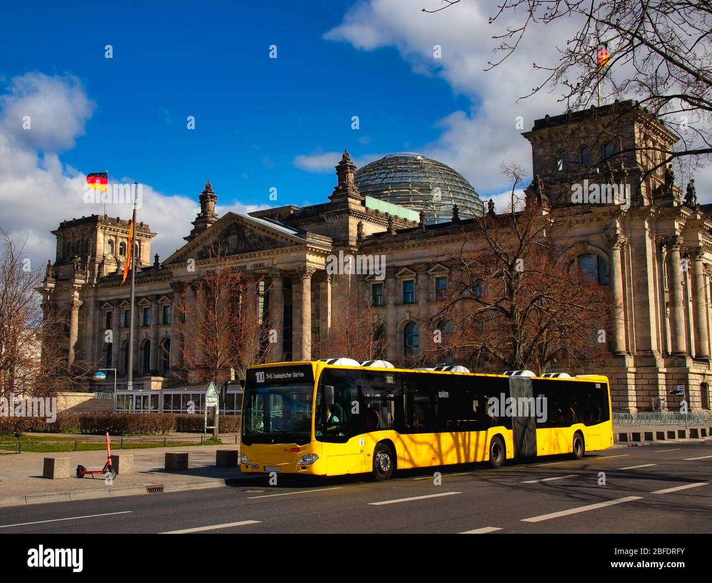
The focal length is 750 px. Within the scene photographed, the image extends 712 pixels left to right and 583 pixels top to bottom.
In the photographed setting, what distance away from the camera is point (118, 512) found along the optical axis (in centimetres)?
1482

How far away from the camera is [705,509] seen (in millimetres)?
13570

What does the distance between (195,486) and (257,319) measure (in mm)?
41822

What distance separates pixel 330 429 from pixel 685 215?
159 ft

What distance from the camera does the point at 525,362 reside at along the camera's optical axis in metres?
35.1

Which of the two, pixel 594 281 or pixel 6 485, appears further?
pixel 594 281

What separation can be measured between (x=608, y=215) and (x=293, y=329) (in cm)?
3034

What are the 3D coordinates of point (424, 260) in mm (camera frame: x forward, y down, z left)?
(67688, -2803, -6172)

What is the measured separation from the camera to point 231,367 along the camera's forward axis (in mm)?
62969

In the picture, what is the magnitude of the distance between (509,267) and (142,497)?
19611mm

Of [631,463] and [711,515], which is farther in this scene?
[631,463]

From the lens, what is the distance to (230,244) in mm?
74500

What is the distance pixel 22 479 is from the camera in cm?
2034

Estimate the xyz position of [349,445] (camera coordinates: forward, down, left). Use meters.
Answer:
(19.31, 3.94, 0.16)

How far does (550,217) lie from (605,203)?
79.2ft

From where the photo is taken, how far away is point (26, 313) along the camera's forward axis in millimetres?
38531

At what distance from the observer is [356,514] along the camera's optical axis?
13414 millimetres

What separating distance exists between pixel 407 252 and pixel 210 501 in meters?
53.8

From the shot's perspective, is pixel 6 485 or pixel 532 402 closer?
pixel 6 485

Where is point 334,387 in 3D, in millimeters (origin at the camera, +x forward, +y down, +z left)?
(19531, 2484, 561)

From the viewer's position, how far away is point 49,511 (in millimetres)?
15398
